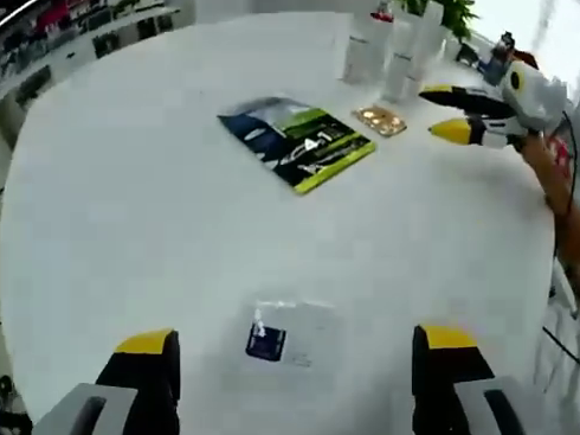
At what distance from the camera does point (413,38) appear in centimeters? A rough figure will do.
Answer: 27cm
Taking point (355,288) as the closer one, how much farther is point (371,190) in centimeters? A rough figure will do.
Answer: 6cm
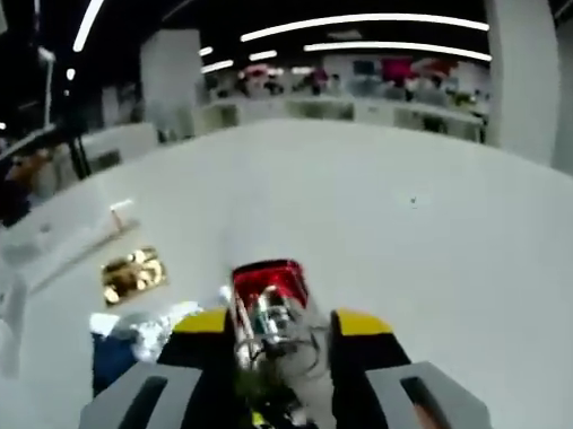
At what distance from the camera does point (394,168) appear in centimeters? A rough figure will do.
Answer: 38cm
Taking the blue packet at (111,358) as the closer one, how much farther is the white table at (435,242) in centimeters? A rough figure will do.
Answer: 9cm
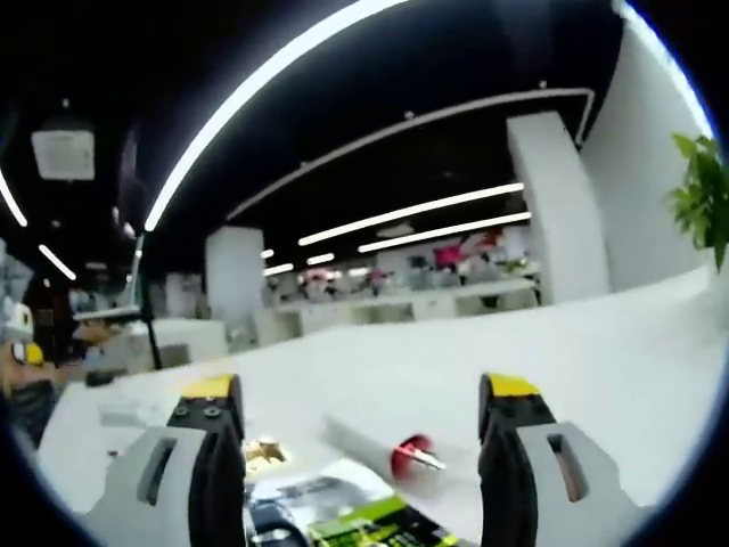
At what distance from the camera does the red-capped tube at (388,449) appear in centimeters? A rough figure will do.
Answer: 16cm
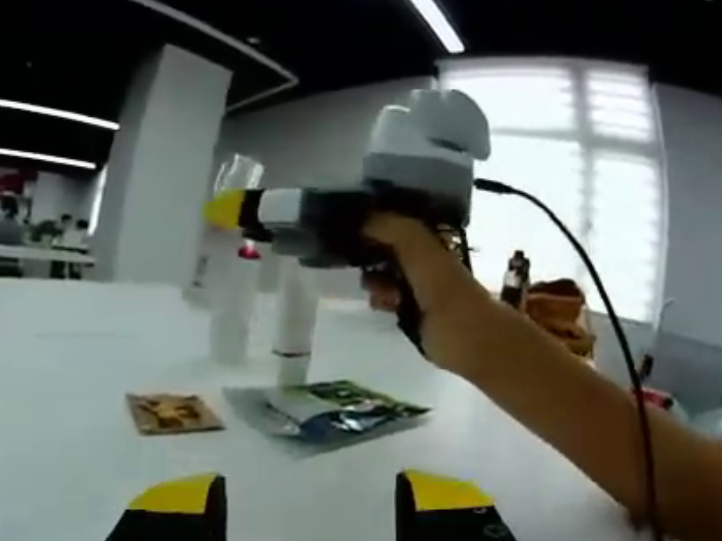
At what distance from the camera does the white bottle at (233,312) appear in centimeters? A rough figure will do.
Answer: 40cm
